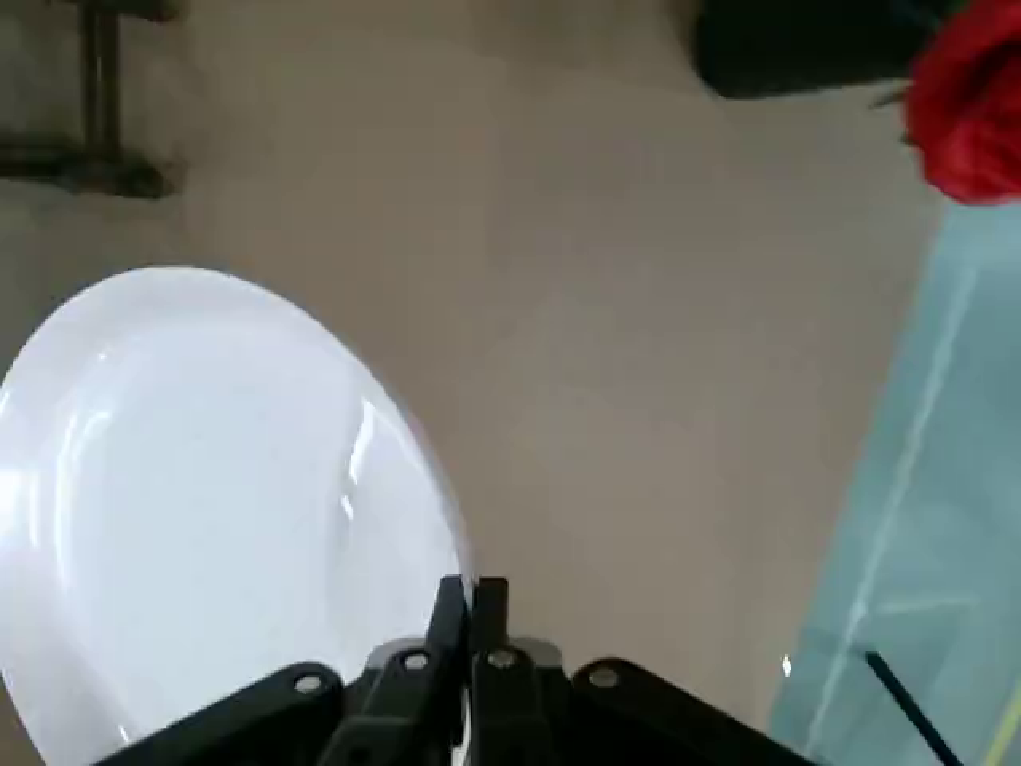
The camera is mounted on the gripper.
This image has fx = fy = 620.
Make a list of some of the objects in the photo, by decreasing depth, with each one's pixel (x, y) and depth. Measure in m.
- black chair base: [99, 163], 0.389 m
- red rose: [964, 96], 0.241 m

